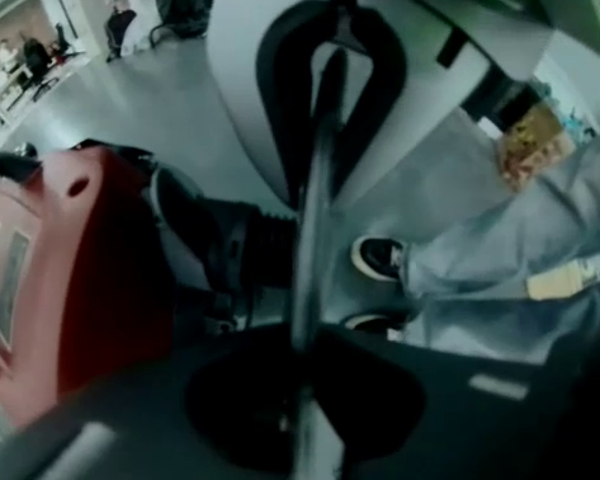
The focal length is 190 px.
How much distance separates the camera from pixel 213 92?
30.17 inches

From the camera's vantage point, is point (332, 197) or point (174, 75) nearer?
point (332, 197)

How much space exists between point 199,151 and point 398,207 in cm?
73.8

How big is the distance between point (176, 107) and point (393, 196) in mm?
1045

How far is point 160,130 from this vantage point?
646 mm

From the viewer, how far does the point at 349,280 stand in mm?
478

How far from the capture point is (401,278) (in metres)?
0.442

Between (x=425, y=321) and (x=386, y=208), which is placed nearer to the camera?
(x=425, y=321)

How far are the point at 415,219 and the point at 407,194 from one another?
0.312ft

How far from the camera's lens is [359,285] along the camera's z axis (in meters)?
0.475

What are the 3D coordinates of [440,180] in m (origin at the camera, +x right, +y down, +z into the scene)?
(0.598, -0.241, 0.683)

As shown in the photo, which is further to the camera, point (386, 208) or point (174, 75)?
point (174, 75)

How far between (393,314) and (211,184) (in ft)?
2.175

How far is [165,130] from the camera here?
647 millimetres

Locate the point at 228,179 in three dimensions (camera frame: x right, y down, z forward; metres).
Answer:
(-0.235, -0.198, 0.588)

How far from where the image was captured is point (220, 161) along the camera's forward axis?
0.610m

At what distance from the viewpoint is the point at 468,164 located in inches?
31.24

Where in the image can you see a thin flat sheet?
(316, 210)
